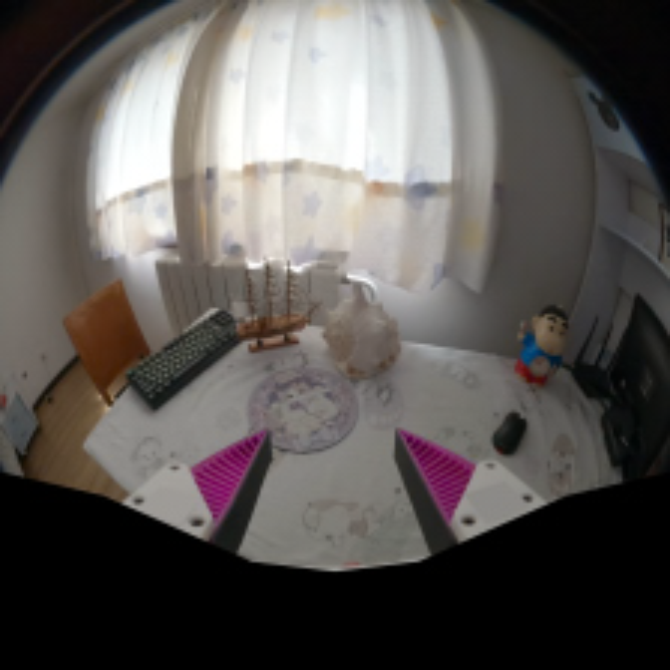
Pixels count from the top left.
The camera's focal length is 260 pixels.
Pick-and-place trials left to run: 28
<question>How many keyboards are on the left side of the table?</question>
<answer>One keyboard</answer>
<question>Would you say pixel (390, 348) or pixel (279, 426) is farther from the camera? Answer in a sentence.</question>
<answer>Depth comparison of pixel (390, 348) and pixel (279, 426): the farther is pixel (390, 348).</answer>
<question>Let me know the depth of the table at (390, 509). [cm] Roughly is fine. Answer in a sentence.</question>
<answer>Relative to the camera, the table at (390, 509) sits at a depth of 34 cm.</answer>
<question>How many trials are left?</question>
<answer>28 trials</answer>
<question>how about the mouse at (509, 432), is it farther than 20 cm from the camera</question>
<answer>yes</answer>
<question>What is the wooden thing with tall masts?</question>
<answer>It is a model sailing ship.</answer>
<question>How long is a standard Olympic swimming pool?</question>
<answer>50 metres</answer>
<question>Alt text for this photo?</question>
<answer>A gripper reaches over a white-covered table holding a keyboard, a model ship, a large shell and a cartoon figure.</answer>
<question>Between the table at (390, 509) and the mouse at (509, 432), how far is it, in cm? Roughly is fine. Answer in a sentence.</question>
<answer>The 3D distance between the mouse at (509, 432) and the table at (390, 509) comes to 30 cm.</answer>
